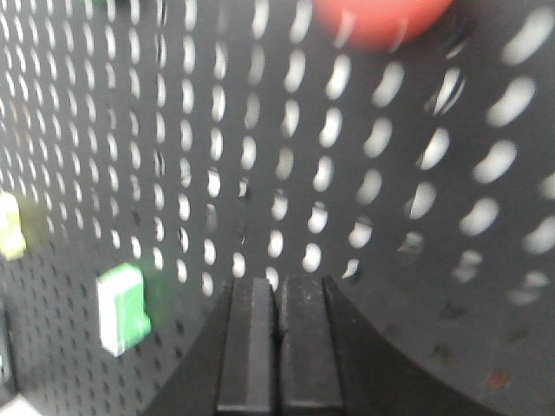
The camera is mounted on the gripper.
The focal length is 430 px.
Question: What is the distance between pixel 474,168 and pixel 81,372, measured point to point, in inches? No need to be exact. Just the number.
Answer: 11

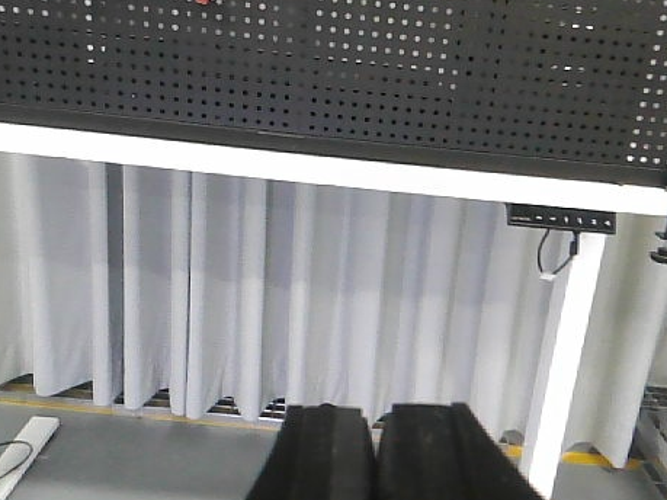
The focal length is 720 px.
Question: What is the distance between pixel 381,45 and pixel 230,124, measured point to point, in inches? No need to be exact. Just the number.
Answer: 8

